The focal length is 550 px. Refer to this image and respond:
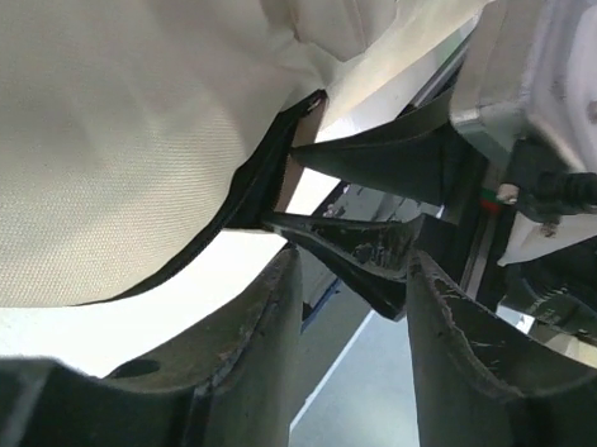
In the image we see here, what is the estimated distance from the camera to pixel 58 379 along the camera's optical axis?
3.7 centimetres

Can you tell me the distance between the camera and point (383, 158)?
0.785 feet

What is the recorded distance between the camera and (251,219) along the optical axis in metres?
0.261

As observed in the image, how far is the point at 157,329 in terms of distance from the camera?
11.66 inches

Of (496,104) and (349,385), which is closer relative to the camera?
(496,104)

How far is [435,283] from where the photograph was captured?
11.1 centimetres

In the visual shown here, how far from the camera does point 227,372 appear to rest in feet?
0.235

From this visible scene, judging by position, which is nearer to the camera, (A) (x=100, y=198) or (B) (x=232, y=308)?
(B) (x=232, y=308)

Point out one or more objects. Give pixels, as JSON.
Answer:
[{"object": "bag", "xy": [48, 104]}]

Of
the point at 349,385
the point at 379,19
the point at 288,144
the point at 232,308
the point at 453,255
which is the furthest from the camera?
the point at 349,385

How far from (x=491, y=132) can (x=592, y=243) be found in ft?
0.292

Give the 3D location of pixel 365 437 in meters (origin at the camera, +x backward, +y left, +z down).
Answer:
(-0.516, -0.064, 0.200)

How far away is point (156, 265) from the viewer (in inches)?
7.67

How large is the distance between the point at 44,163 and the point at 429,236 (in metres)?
0.116

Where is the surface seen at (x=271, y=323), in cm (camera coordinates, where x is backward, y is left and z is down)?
(-9.6, 0.4, 1.7)

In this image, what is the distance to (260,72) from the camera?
219 mm

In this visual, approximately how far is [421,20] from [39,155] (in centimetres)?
22.0

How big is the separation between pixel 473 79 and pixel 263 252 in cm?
22.5
